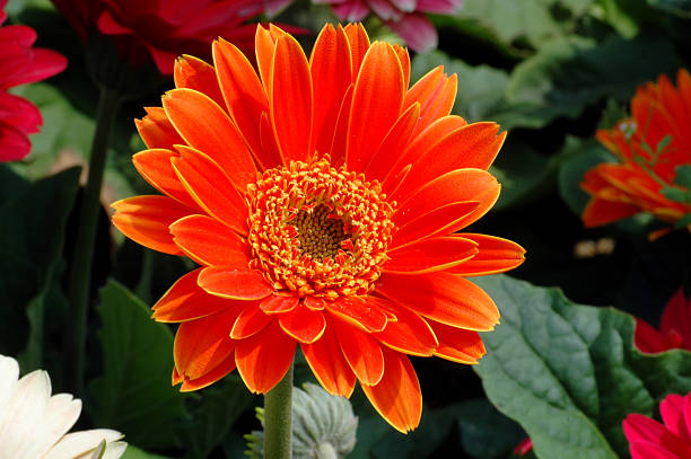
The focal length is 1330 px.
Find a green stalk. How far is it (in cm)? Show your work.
Location: (87, 243)
Edge pixels: (69, 387), (107, 89)
Size in pixels = sqrt((107 - 69)^2 + (387 - 89)^2) = 300 px
True size ≈ 8.8 cm
Depth = focal length * true size / size in pixels = 1330 * 8.8 / 300 = 39.0 cm
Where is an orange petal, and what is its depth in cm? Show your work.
Location: (329, 84)
Edge pixels: (322, 155), (333, 27)
Size in pixels = sqrt((333 - 322)^2 + (155 - 27)^2) = 128 px
True size ≈ 3.1 cm
Depth = focal length * true size / size in pixels = 1330 * 3.1 / 128 = 32.2 cm
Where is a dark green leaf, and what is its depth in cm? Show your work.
Location: (136, 372)
Edge pixels: (116, 282), (150, 447)
Size in pixels = sqrt((150 - 116)^2 + (447 - 282)^2) = 168 px
True size ≈ 5.0 cm
Depth = focal length * true size / size in pixels = 1330 * 5.0 / 168 = 39.6 cm
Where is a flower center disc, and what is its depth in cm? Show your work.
Location: (318, 229)
Edge pixels: (247, 196), (385, 261)
Size in pixels = sqrt((385 - 247)^2 + (261 - 196)^2) = 153 px
True size ≈ 3.7 cm
Depth = focal length * true size / size in pixels = 1330 * 3.7 / 153 = 32.2 cm
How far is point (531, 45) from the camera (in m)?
0.552
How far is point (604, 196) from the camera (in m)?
0.435
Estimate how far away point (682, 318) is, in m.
0.397
